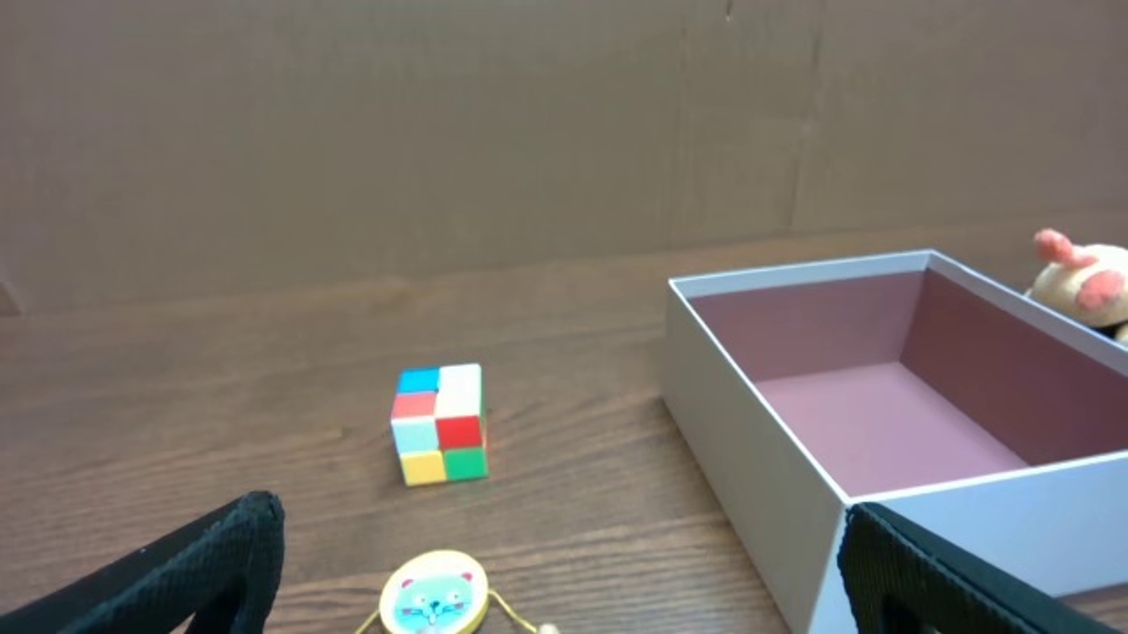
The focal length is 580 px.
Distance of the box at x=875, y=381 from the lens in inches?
16.2 inches, roughly.
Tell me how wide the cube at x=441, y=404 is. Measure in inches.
The cube at x=441, y=404: about 1.9 inches.
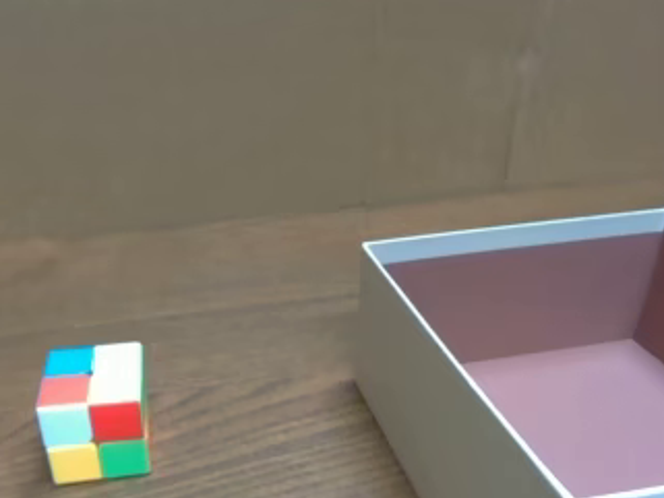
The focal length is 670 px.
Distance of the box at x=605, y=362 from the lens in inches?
16.2 inches, roughly.
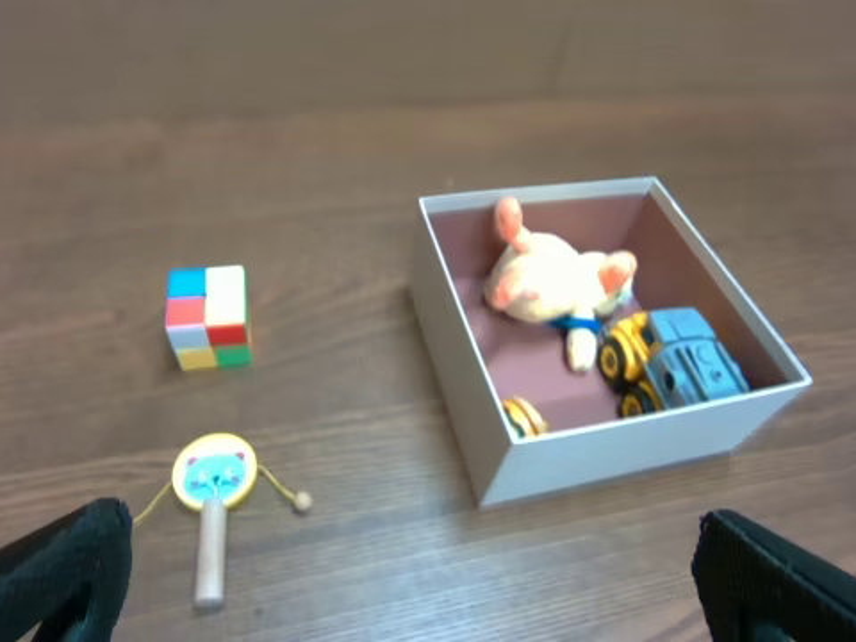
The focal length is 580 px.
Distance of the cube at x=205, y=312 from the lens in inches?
14.7 inches, roughly.
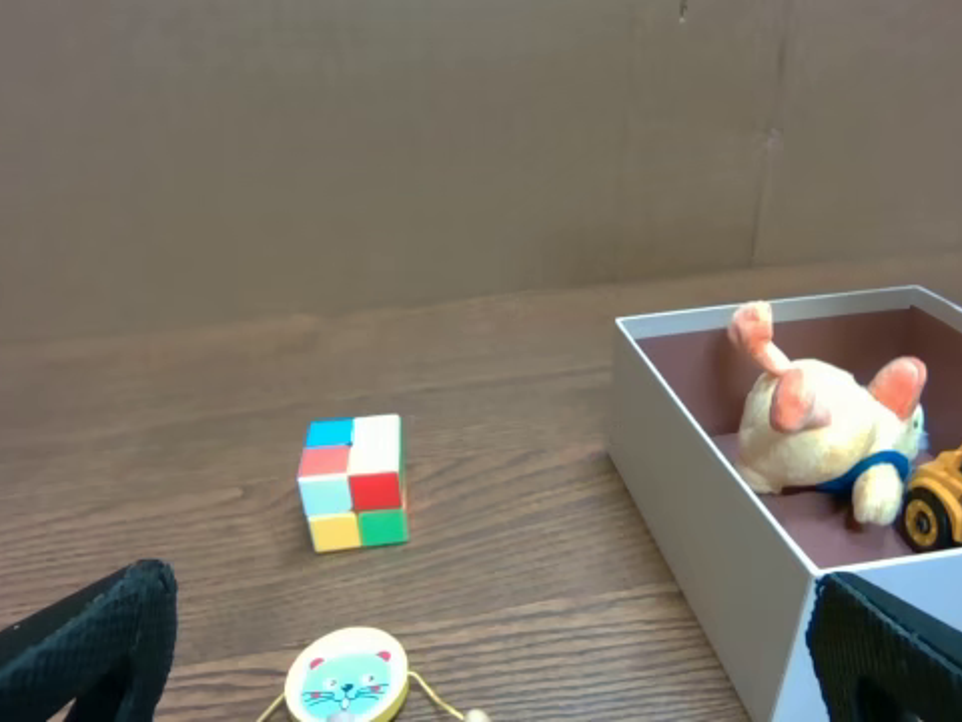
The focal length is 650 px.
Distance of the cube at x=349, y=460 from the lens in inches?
12.7 inches, roughly.
